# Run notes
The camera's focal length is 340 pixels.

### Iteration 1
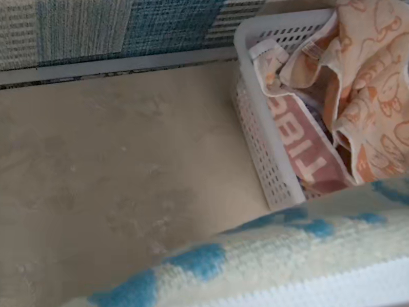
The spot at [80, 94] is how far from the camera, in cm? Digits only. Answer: 47.4
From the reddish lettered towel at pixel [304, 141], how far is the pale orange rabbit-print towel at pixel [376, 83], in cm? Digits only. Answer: 15.2
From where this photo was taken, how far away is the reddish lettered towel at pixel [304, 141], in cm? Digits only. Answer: 53.8

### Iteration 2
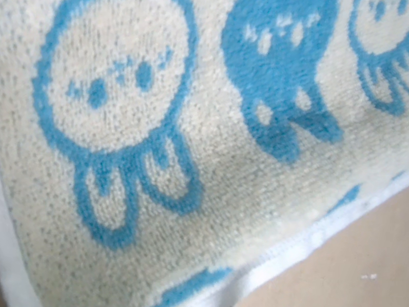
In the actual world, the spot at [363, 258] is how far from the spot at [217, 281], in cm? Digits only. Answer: 12.6

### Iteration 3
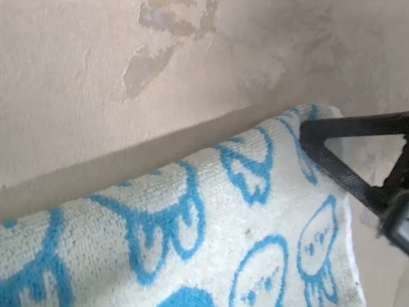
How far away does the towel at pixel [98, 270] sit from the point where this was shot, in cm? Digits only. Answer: 11.1

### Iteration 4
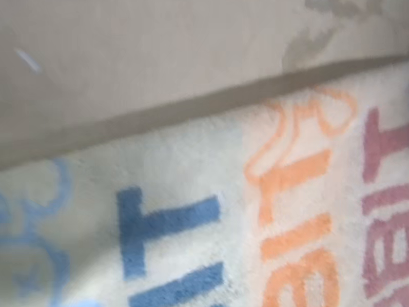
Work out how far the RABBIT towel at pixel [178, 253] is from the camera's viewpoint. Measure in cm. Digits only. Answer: 14.3
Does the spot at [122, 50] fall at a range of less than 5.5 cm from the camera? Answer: nope
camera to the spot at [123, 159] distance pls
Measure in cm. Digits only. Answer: 12.4
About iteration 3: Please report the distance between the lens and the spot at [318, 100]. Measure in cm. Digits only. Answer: 25.5
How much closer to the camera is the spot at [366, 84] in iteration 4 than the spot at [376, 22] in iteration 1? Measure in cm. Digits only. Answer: 37.3
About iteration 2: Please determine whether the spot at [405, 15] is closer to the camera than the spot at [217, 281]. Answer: nope
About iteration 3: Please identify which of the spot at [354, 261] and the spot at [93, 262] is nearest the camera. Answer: spot at [93, 262]
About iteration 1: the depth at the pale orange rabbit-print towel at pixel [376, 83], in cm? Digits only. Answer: 60.9
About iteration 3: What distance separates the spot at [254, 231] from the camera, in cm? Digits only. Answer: 18.4
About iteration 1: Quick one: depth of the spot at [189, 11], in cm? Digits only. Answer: 52.7
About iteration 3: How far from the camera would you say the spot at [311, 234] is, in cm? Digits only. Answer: 23.0
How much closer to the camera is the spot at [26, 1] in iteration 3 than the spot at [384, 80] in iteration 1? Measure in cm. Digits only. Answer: 51.8
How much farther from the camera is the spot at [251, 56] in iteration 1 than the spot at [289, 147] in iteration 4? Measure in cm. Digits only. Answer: 29.6
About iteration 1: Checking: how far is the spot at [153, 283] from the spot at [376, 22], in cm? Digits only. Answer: 56.6
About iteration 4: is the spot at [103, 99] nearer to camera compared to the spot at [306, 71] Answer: yep
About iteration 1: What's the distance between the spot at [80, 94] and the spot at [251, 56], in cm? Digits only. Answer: 23.2
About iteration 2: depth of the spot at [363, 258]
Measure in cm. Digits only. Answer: 21.7
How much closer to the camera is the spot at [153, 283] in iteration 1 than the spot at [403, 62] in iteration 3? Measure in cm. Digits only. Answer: 28.0
